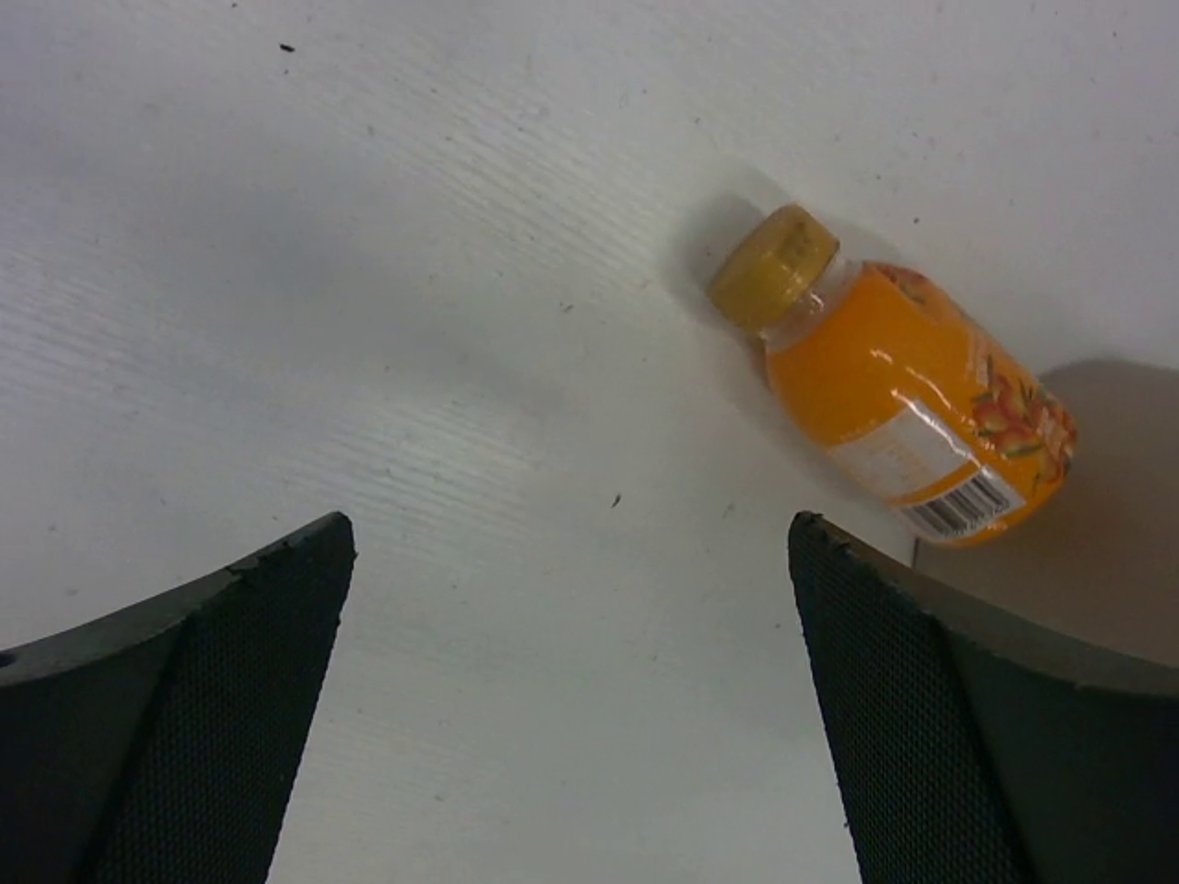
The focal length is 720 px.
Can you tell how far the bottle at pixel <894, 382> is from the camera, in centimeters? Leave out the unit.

21

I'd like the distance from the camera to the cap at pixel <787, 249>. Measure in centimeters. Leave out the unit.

21

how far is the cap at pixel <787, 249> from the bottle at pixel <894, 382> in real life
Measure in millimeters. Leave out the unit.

50

